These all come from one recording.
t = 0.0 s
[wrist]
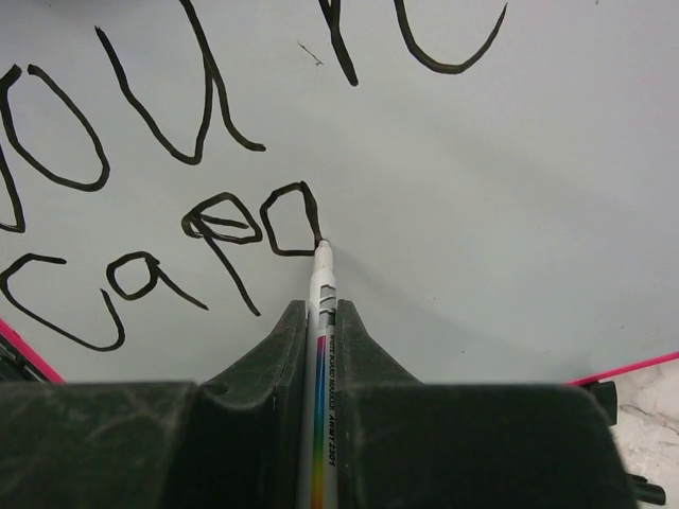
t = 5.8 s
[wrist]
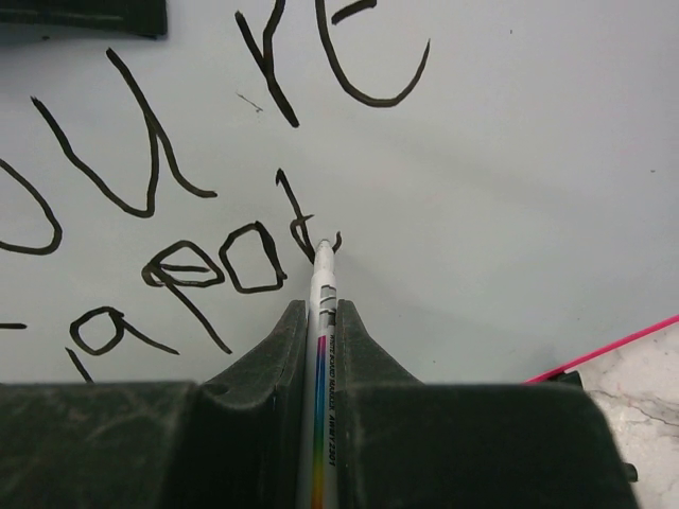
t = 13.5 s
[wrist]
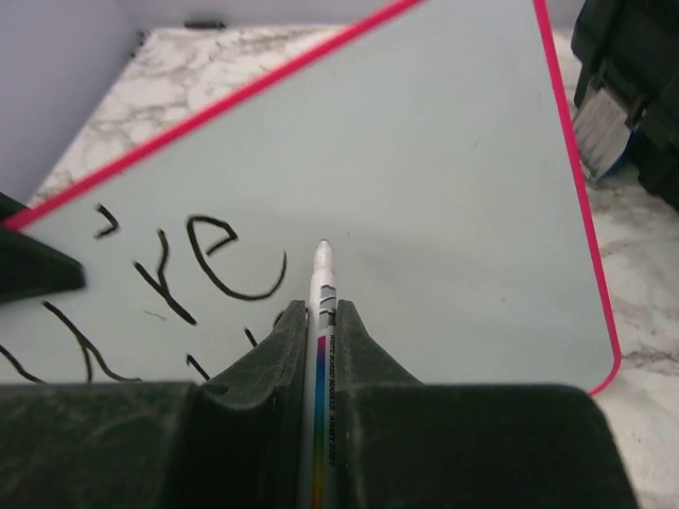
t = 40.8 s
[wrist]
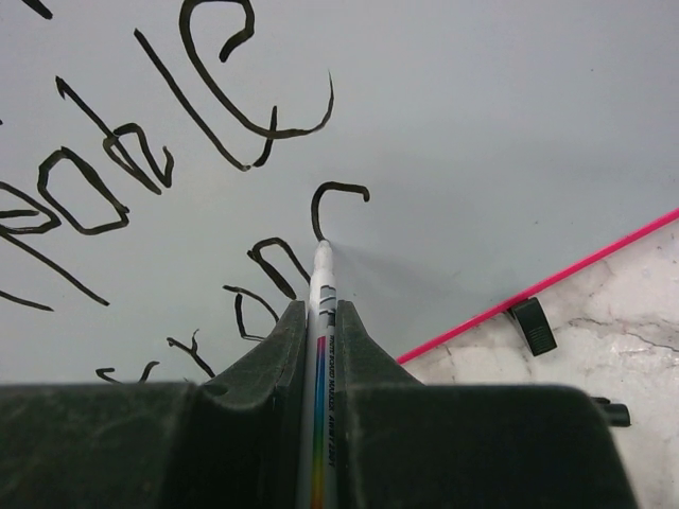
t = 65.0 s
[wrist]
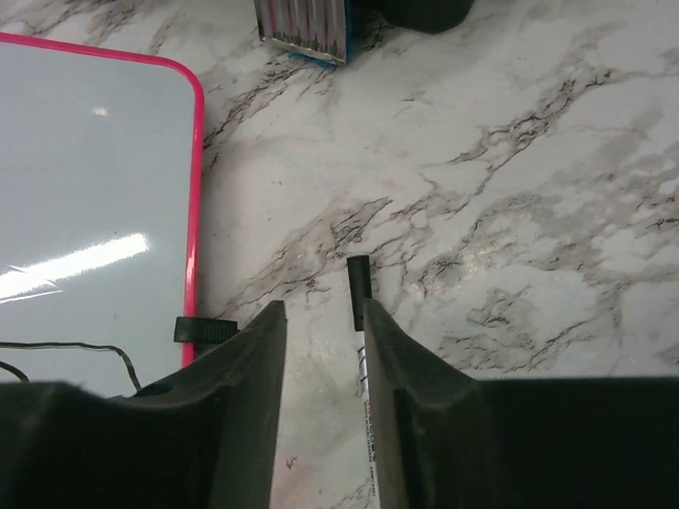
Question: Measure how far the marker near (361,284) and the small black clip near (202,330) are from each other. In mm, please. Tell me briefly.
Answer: It comes to 87 millimetres.

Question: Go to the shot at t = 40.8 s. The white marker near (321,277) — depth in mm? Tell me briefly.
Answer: I'd estimate 159 millimetres.

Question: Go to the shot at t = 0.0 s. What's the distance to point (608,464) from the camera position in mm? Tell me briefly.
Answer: The camera is 34 millimetres from point (608,464).

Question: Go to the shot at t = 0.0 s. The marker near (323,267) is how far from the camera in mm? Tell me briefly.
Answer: Looks like 164 millimetres.

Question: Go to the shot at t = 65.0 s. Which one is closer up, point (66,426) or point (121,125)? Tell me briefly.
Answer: Point (66,426) is closer to the camera.

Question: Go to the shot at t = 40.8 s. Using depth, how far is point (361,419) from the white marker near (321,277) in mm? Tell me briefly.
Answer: ~126 millimetres

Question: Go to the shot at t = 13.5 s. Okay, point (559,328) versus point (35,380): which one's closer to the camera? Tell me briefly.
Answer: Point (35,380), it seems.

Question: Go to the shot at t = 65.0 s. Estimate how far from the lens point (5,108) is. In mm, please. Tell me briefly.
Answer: Looks like 219 millimetres.

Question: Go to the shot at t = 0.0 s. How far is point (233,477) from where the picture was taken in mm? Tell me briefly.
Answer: Point (233,477) sits about 47 millimetres away.

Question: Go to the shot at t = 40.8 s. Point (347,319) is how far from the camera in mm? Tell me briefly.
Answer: Estimated at 125 millimetres.

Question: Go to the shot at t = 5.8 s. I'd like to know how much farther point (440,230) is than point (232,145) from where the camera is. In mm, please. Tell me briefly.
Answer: It's 38 millimetres farther away.

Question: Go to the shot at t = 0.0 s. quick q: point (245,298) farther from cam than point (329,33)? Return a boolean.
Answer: True

